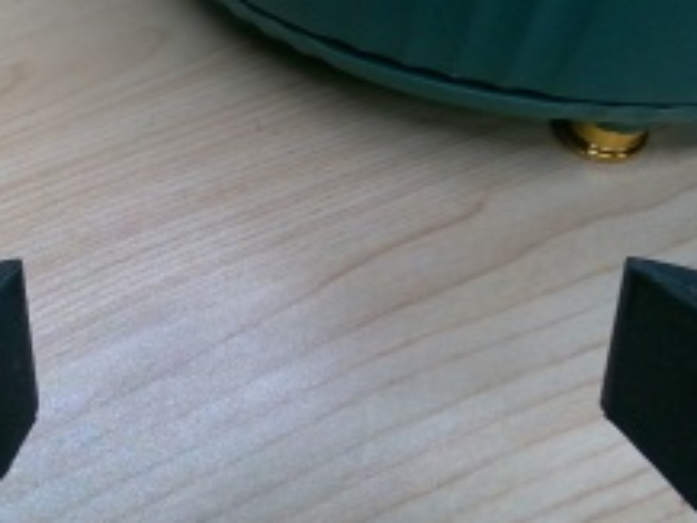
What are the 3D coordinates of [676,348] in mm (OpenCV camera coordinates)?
(39, 10, 90)

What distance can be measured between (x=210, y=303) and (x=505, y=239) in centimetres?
7.3

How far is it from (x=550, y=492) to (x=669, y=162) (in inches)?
3.91

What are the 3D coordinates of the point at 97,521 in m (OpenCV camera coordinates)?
(-0.047, 0.049, 0.126)

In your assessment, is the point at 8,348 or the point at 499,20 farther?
the point at 499,20

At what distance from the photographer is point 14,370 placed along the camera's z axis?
0.285ft

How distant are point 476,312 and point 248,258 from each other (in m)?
0.053

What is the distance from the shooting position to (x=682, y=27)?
0.138 meters

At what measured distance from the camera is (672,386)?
0.091m

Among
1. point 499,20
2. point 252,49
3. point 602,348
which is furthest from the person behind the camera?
point 252,49

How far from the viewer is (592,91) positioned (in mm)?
154

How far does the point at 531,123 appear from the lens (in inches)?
7.79

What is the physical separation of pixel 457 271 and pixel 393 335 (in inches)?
0.94

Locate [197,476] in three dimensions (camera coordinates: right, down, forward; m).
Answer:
(-0.030, 0.042, 0.134)

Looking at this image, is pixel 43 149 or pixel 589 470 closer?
pixel 589 470

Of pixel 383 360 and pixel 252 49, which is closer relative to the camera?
pixel 383 360

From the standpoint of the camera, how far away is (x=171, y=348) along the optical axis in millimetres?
147

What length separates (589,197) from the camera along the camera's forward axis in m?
0.185

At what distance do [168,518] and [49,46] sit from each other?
13.8 cm

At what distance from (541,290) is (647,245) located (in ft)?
0.103

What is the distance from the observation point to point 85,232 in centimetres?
16.0

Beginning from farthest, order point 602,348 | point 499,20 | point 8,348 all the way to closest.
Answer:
point 602,348 > point 499,20 > point 8,348

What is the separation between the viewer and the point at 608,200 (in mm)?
186
